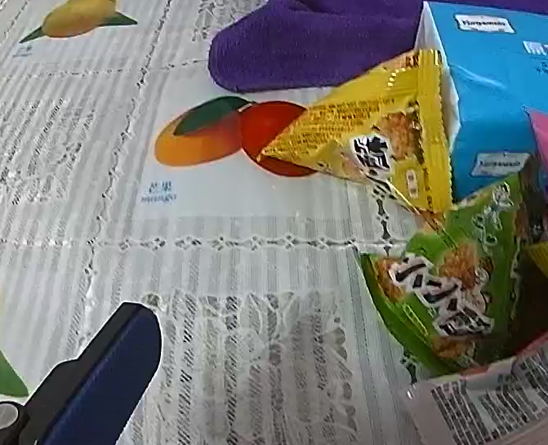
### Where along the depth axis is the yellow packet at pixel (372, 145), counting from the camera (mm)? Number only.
188

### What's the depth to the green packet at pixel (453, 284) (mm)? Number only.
162

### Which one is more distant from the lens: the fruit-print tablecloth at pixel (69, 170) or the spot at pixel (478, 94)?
fruit-print tablecloth at pixel (69, 170)

